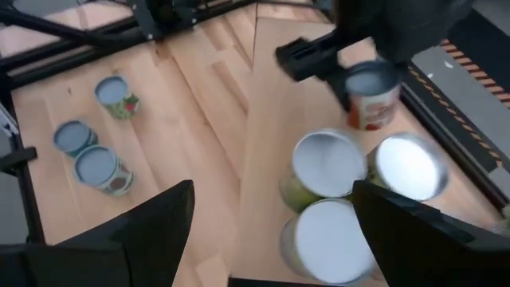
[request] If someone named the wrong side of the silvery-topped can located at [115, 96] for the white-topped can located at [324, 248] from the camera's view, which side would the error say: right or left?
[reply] left
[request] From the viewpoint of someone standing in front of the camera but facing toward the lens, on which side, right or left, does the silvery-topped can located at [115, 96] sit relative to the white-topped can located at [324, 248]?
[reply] right
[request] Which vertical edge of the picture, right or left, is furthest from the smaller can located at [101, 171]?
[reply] right
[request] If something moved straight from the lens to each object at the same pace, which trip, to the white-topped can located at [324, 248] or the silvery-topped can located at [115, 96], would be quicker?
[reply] the white-topped can
